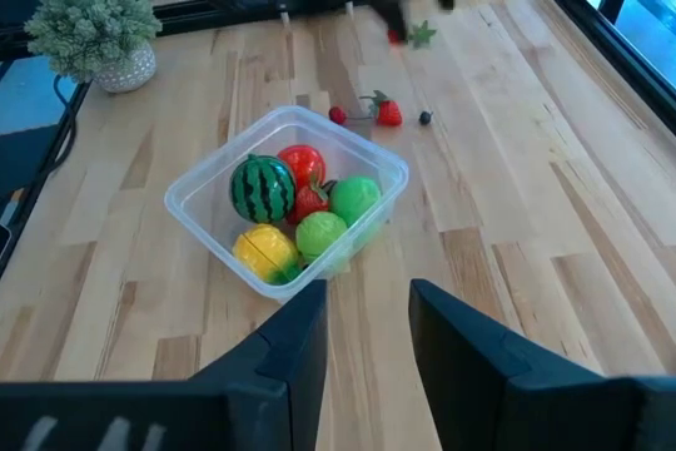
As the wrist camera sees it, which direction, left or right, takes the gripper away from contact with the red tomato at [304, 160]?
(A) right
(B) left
A
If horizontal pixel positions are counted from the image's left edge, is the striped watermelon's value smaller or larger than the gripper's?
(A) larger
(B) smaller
B
